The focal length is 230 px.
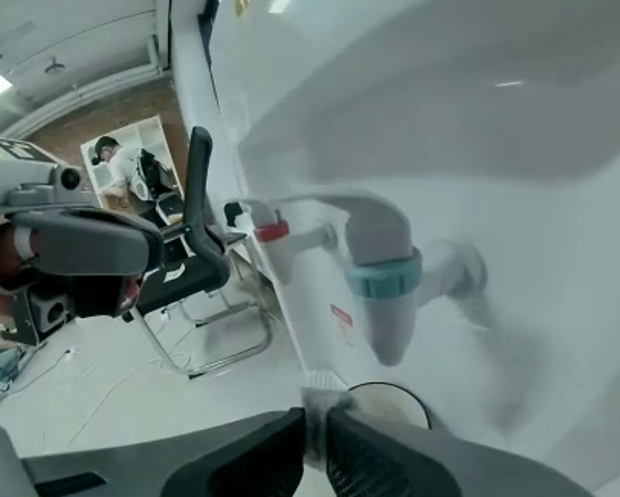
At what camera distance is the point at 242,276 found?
1896mm

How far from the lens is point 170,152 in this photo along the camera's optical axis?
2695 millimetres

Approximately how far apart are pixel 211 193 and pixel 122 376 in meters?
2.173

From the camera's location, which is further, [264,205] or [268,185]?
[268,185]

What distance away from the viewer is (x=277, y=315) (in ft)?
4.046

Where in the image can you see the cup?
[391,387]

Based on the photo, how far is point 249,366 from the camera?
921 mm

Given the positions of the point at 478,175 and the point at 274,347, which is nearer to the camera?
the point at 478,175

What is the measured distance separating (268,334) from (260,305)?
0.310 metres

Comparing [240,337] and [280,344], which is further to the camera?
[240,337]

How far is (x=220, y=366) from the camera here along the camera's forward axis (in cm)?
94.2

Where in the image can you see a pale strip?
[319, 396]

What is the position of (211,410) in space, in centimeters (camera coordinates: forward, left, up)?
(72.9, 40.4, -62.6)

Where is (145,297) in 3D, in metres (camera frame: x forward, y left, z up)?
(0.815, 0.674, -0.174)

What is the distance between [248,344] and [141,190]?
61.11 inches

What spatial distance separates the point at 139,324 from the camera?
779mm

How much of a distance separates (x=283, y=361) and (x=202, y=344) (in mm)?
548

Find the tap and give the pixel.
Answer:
(385, 279)

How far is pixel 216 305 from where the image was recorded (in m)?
1.503

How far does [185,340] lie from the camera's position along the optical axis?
3.974 feet
